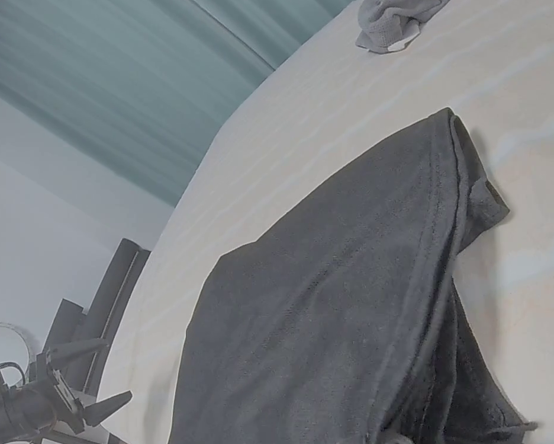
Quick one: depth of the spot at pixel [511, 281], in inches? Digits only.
4.0
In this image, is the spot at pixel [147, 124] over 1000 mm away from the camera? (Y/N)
Y
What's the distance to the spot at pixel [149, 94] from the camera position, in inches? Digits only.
78.1
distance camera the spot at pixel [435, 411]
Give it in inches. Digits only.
3.4
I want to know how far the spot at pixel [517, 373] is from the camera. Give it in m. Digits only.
0.080
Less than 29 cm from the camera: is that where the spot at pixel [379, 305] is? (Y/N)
Y
